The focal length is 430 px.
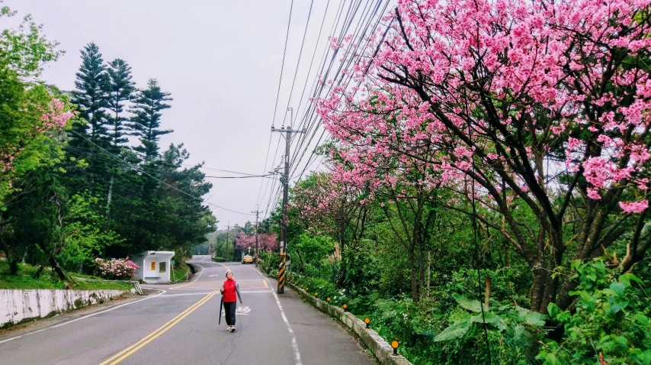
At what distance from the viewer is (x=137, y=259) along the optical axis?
153 ft

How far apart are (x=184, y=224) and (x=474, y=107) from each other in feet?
164

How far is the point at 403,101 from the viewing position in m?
8.47

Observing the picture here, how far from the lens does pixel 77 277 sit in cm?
2627

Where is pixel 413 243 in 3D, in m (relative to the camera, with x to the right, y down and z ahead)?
(2.34, 1.61, 11.54)

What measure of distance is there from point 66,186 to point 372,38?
112ft

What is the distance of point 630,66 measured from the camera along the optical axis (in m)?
5.95

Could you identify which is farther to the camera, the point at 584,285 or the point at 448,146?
the point at 448,146

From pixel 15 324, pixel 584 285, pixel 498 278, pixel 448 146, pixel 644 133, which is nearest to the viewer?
pixel 584 285

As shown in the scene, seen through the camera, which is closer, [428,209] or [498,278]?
[498,278]

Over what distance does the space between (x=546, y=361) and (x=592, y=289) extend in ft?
2.62

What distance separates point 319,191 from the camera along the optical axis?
79.3 feet

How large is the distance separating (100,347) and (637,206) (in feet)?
34.3

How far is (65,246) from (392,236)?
2091cm

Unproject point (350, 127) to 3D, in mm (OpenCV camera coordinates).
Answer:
(507, -1131, 8883)

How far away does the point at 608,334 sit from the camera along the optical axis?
12.2 ft

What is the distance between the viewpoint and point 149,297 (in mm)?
25812

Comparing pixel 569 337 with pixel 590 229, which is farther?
pixel 590 229

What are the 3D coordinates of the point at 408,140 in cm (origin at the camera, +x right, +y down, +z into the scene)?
(162, -83, 848)

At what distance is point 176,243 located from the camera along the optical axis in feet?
177

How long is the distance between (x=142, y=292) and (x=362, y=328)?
2277 centimetres

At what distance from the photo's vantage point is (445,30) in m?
5.74

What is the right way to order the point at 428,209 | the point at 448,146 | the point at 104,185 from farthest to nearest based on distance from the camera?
the point at 104,185 → the point at 428,209 → the point at 448,146
